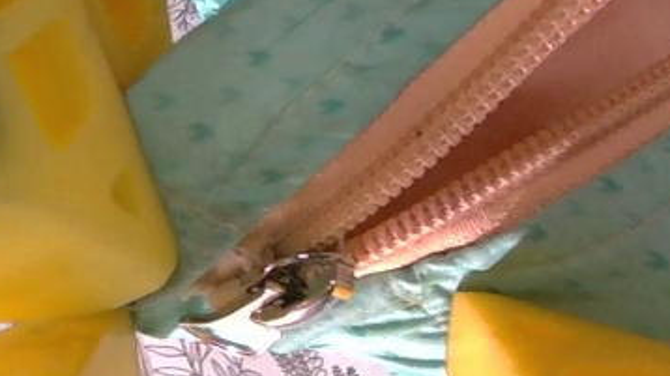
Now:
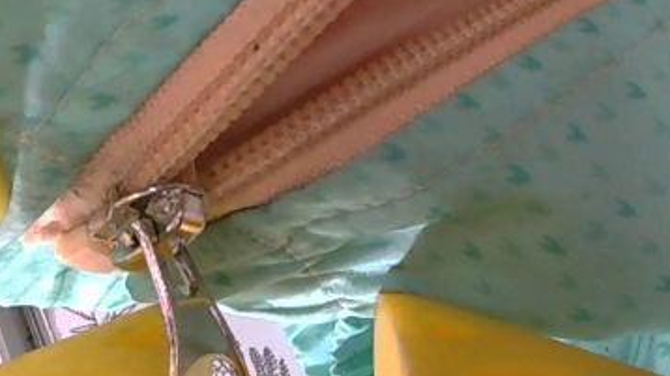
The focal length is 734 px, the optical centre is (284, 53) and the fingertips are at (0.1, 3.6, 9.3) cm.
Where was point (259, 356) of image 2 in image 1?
[342, 374]
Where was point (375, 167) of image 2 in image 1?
[516, 242]
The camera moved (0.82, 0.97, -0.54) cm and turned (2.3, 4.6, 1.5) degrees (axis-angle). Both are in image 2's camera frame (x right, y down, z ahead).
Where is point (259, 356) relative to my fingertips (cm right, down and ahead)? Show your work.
In image 1: (342, 374)
Lens distortion: small
Without the rotation = (342, 374) rotated by (-2.3, -4.6, -1.5) degrees = (292, 408)
Disparity in y = 408 − 356 = 52 px
Pixels from centre = 408 − 53 = 355 px
Depth = (focal length × move down − pixels from centre × move ahead) ÷ disparity = (734 × 0.97 − 355 × (-0.54)) ÷ 52 = (711.98 − (-191.7)) ÷ 52 = 903.68 ÷ 52 = 17.4 cm
Right of the camera = (x − centre x) × depth ÷ focal length = (259 − 284) × 17.4 ÷ 734 = -0.6 cm
Down from the camera = (y − centre y) × depth ÷ focal length = (356 − 53) × 17.4 ÷ 734 = 7.2 cm
Offset = (right, down, depth) − fingertips = (-0.6, 7.2, 17.4) − (0.1, 3.6, 9.3) = (-0.7, 3.6, 8.1) cm
Is that point where the fingertips would close? no
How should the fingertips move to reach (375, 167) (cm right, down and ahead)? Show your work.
In image 1: (516, 242)
Lens distortion: small
Without the rotation = (516, 242) rotated by (-2.3, -4.6, -1.5) degrees = (460, 264)
Disparity in y = 264 − 167 = 97 px
Pixels from centre = 264 − 53 = 211 px
Depth = (focal length × move down − pixels from centre × move ahead) ÷ disparity = (734 × 0.97 − 211 × (-0.54)) ÷ 97 = (711.98 − (-113.94)) ÷ 97 = 825.92 ÷ 97 = 8.5 cm
Right of the camera = (x − centre x) × depth ÷ focal length = (375 − 284) × 8.5 ÷ 734 = 1.1 cm
Down from the camera = (y − centre y) × depth ÷ focal length = (167 − 53) × 8.5 ÷ 734 = 1.3 cm
Offset = (right, down, depth) − fingertips = (1.1, 1.3, 8.5) − (0.1, 3.6, 9.3) = (1.0, -2.3, -0.8) cm
Is that point where the fingertips would close? no
